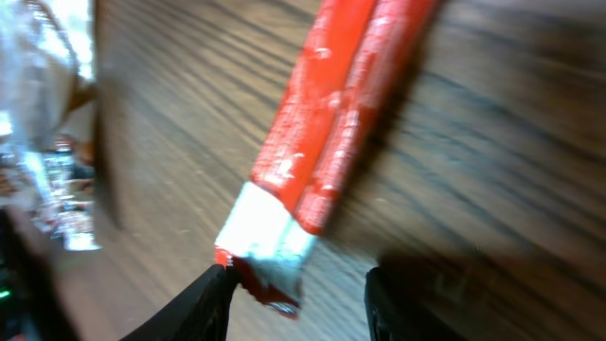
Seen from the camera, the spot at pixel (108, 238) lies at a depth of 8.7 inches.
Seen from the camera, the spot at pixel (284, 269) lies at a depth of 3.9 inches.
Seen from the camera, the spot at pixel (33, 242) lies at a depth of 14.0 inches.
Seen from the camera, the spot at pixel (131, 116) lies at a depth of 6.7 inches.
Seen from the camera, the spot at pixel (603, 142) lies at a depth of 2.4 inches.
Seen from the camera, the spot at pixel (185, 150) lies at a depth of 5.7 inches.
